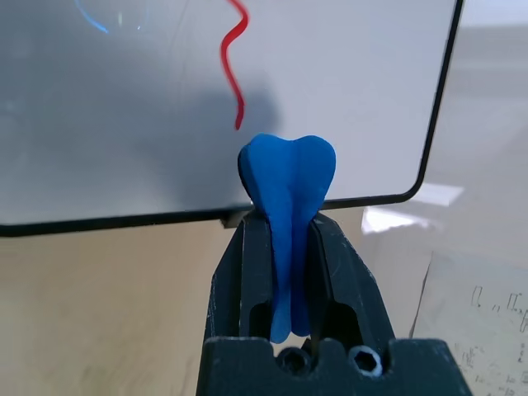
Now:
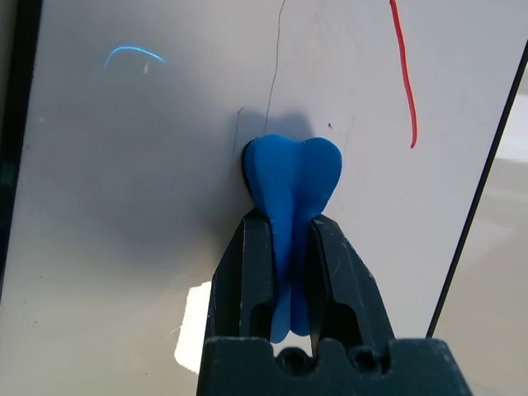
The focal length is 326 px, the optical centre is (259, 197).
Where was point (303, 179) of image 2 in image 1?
moved
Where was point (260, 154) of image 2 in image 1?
moved
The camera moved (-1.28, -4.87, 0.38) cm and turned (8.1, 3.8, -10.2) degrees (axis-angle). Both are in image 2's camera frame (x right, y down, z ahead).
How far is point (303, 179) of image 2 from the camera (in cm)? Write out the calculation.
Same point in image 1: it moved, so can't triangulate
Depth by eye ≈ 11.2 cm
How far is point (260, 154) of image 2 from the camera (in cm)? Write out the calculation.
Same point in image 1: it moved, so can't triangulate
Depth by eye ≈ 10.7 cm
